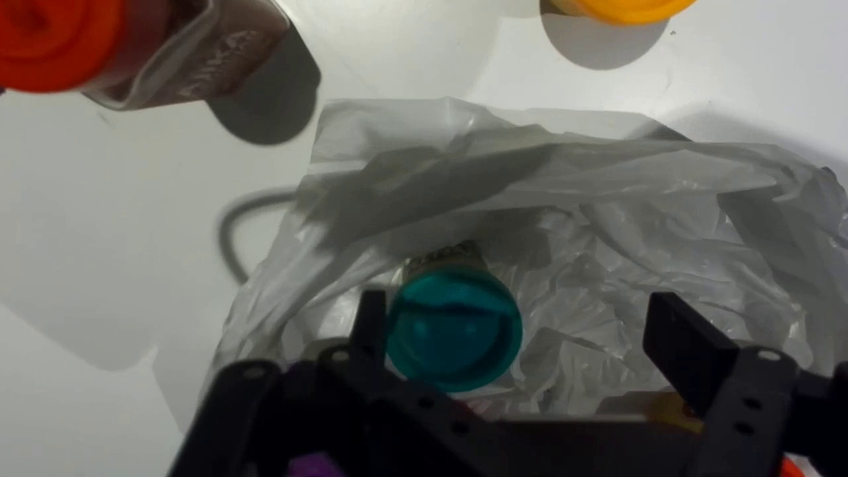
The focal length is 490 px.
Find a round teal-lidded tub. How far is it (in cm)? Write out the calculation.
Position in the image: (454, 330)
Endpoints: (425, 255), (473, 388)
Apparent size = sqrt((473 - 425)**2 + (388 - 255)**2) = 141 px
Actual size ~ 5.4 cm
Distance = focal length * actual size / apparent size = 490 * 5.4 / 141 = 18.8 cm
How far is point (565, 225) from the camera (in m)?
0.213
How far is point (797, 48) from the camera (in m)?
0.197
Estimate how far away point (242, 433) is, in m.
0.089
